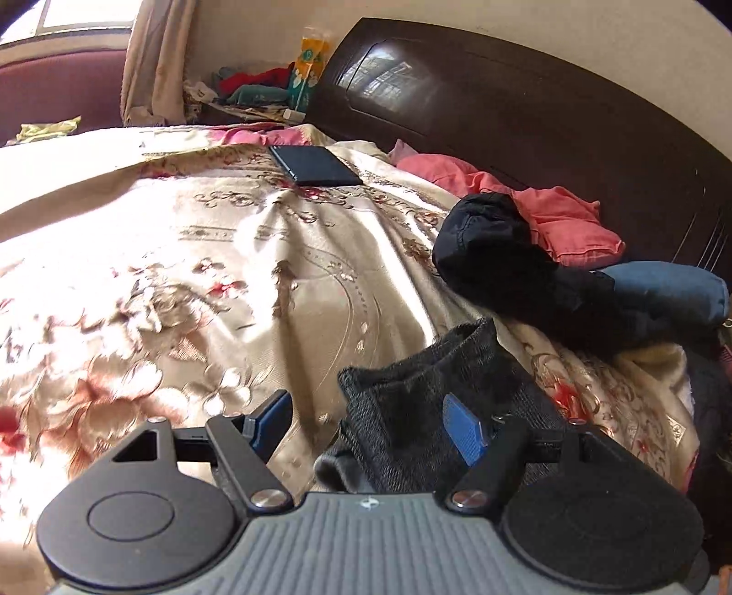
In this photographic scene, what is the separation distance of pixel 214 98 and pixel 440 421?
1.833m

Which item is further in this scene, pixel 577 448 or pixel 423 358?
pixel 423 358

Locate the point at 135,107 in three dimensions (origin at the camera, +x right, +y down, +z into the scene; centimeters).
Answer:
(-119.6, -107.3, 118.6)

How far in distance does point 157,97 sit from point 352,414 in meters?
1.933

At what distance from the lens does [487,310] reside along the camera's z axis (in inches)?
17.20

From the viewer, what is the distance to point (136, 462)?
0.062 meters

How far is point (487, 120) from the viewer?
0.828m

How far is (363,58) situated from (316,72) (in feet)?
1.150

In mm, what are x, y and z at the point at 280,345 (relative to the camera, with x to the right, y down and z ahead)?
(-69, 22, 260)

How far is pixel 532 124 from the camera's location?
2.455 feet

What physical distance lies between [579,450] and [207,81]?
217.1 cm

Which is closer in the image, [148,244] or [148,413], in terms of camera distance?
[148,413]

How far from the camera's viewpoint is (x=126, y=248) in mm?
300

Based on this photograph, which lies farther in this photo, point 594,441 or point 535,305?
point 535,305

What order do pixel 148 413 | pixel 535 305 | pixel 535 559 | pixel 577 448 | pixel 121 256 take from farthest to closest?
pixel 535 305
pixel 121 256
pixel 148 413
pixel 577 448
pixel 535 559

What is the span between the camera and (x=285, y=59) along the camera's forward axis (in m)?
1.360

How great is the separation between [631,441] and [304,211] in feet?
1.894

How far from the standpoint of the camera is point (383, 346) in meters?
0.318

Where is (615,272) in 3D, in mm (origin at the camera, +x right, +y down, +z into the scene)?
(464, -84, 514)

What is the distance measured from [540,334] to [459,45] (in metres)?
1.006

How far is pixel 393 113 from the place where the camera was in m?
1.012

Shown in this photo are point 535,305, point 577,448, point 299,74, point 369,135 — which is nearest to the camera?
point 577,448

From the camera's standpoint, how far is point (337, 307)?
1.087 ft
